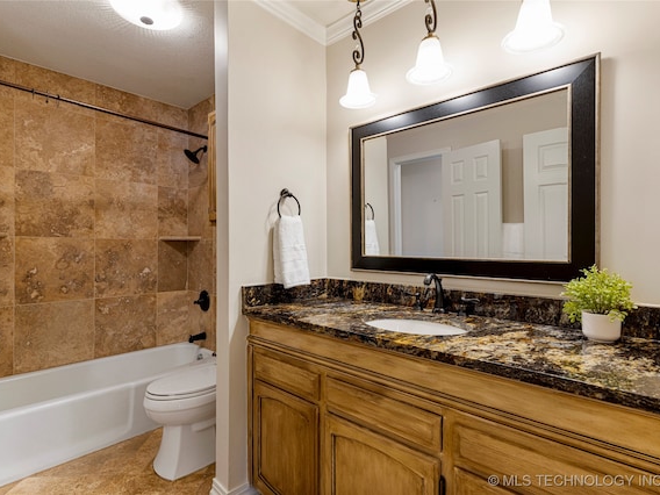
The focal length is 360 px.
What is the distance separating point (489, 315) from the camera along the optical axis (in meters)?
1.50

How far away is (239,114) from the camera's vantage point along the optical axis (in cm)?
172

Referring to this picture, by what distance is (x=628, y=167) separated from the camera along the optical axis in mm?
1213

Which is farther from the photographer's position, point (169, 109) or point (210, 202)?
point (169, 109)

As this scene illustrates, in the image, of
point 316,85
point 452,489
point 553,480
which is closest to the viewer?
point 553,480

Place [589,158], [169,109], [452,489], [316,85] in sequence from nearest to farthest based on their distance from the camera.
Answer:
[452,489] → [589,158] → [316,85] → [169,109]

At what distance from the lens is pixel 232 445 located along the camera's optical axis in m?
1.72

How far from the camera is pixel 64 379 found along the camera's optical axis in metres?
2.57

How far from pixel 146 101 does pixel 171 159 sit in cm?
50

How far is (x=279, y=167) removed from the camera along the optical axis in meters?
1.91

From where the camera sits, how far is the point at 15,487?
1869mm

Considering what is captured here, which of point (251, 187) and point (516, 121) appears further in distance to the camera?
point (251, 187)

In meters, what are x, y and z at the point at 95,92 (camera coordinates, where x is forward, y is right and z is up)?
(2.76, -1.81, 1.20)

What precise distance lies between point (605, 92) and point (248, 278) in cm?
162

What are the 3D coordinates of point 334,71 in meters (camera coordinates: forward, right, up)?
(2.13, 0.02, 1.05)

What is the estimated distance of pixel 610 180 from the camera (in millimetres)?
1245

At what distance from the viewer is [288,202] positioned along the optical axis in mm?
1967

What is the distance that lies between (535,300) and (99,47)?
9.25 feet

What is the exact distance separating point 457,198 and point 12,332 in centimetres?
293

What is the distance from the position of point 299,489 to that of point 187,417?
84cm

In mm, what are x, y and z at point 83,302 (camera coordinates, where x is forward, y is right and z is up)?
(2683, -1858, -415)

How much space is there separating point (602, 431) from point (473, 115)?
128 cm

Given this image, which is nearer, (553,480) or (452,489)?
(553,480)
